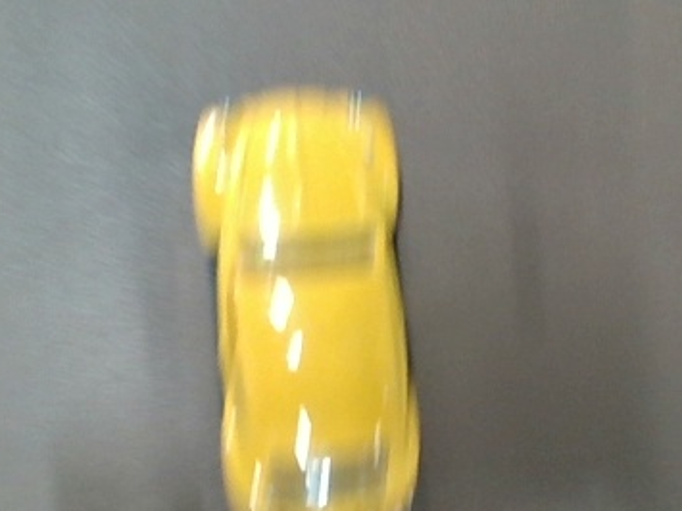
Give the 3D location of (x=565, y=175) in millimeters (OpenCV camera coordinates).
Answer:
(61, -22, 198)

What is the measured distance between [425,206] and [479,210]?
0.57 inches

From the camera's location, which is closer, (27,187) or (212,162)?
(212,162)

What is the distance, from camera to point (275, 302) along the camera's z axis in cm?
15.6

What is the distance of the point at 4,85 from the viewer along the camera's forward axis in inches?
7.39

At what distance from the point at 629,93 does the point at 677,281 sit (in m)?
0.05

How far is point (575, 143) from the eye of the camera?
0.651 feet

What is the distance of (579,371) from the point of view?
0.20 meters

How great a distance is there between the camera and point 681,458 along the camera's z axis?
0.654ft

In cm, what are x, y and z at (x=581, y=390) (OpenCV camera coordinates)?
(6.6, 3.7, 19.8)

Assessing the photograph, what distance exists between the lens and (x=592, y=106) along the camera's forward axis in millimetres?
199

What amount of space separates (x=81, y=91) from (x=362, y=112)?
6.9cm

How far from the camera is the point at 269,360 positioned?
15.6cm

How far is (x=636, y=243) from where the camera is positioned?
0.20 metres

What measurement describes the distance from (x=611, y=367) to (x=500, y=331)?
33 millimetres

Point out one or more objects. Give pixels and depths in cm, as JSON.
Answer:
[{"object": "car", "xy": [308, 337], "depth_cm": 15.6}]

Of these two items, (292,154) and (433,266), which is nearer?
(292,154)

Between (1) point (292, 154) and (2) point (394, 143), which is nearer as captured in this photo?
(1) point (292, 154)
